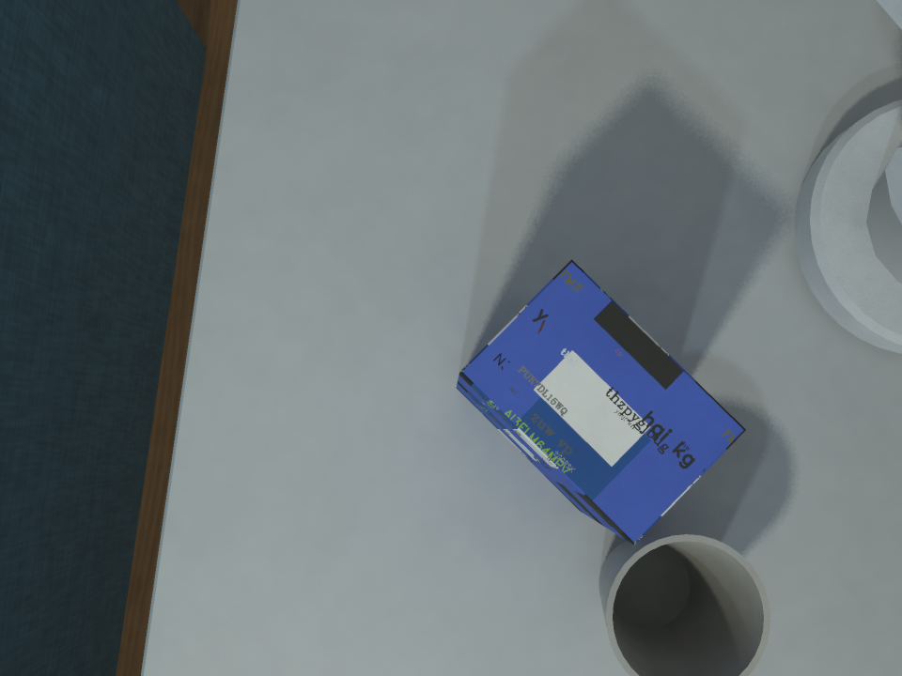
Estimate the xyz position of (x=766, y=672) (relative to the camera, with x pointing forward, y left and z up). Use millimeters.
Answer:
(627, -170, -180)

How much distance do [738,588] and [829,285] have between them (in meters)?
0.170

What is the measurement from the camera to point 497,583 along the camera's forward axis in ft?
2.066

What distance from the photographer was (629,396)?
45.3 cm

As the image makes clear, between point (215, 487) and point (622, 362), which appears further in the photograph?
point (215, 487)

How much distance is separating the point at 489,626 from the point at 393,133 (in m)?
0.276

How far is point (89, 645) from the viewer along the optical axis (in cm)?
120.4

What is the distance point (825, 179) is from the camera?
612 millimetres

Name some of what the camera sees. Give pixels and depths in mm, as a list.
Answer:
- cup (683,607): 625 mm

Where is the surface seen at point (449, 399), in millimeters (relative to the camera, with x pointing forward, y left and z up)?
(637, 1, -34)

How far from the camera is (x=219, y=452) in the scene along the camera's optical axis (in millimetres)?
635

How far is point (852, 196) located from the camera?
0.611 metres

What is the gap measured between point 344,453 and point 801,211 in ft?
0.922

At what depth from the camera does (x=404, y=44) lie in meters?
0.653

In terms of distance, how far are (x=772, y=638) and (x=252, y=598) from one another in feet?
0.925

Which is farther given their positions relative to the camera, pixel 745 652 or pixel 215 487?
pixel 215 487

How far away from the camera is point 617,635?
55.7cm

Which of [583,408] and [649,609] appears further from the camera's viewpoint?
[649,609]
